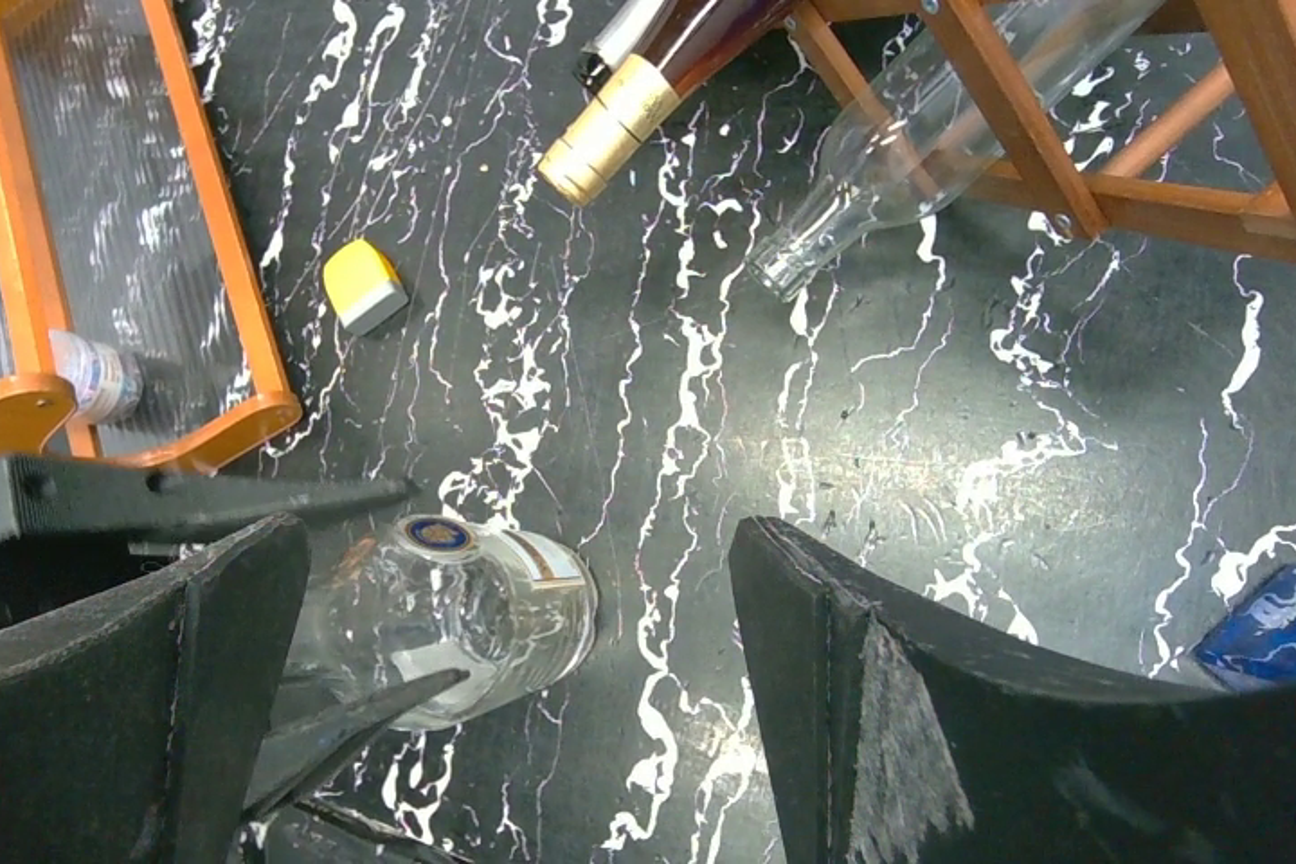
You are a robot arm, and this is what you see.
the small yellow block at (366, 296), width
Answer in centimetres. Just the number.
4.7
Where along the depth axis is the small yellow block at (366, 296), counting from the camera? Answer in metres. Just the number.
0.498
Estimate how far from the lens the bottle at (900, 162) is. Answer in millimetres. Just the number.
333
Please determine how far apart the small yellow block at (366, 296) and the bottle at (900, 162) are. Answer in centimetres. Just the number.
31.8
